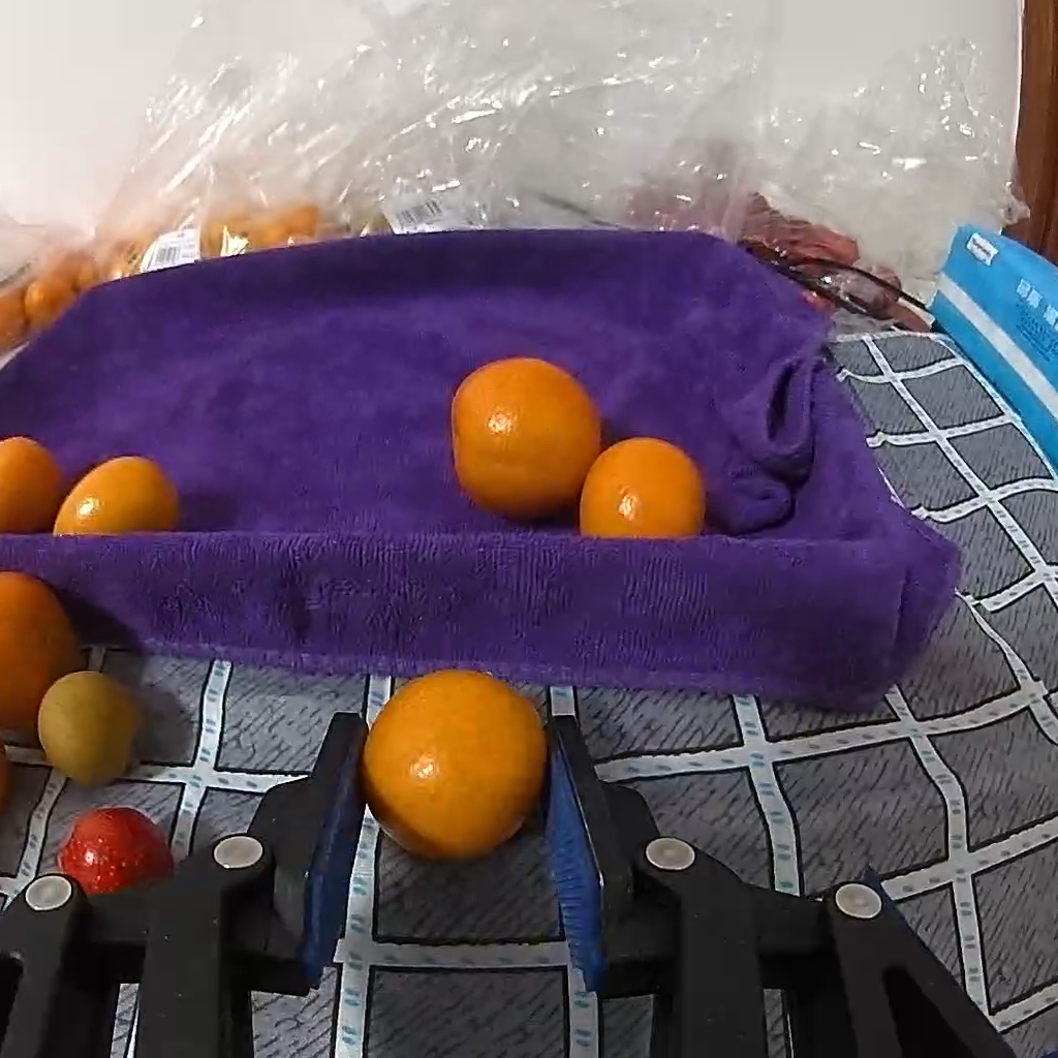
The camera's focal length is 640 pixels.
Tell me how wide the orange at (453, 763) is. (in inches) Number only.
=> 1.2
What's farther from the viewpoint: the purple towel at (338, 406) or the orange at (453, 763)?
=> purple towel
